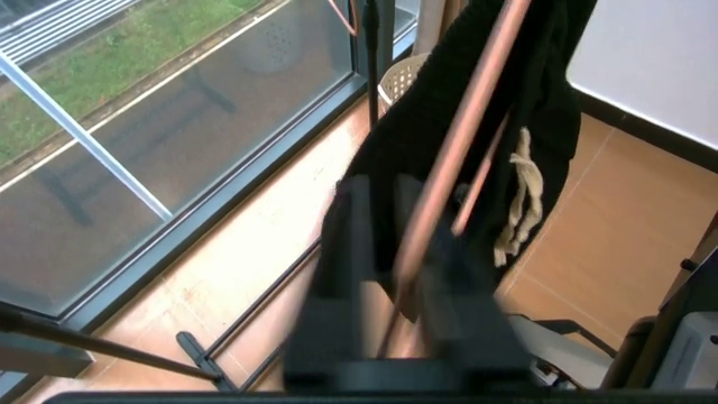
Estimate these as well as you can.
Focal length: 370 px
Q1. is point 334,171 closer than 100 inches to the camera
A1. yes

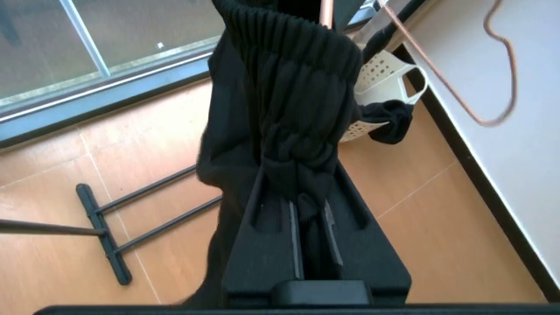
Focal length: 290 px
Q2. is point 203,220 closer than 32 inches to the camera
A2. no

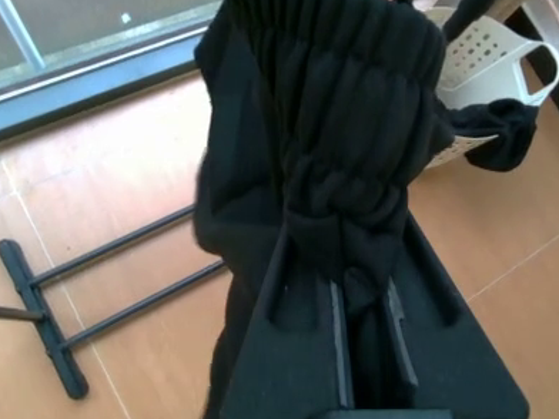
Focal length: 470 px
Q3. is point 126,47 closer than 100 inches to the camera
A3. yes

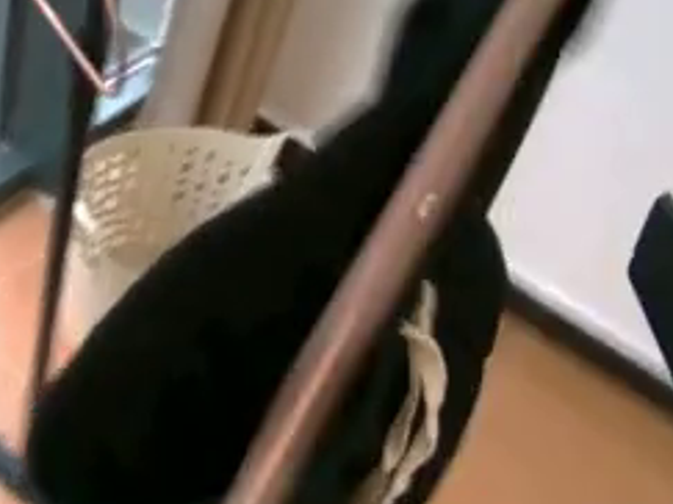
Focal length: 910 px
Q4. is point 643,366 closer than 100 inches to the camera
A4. yes

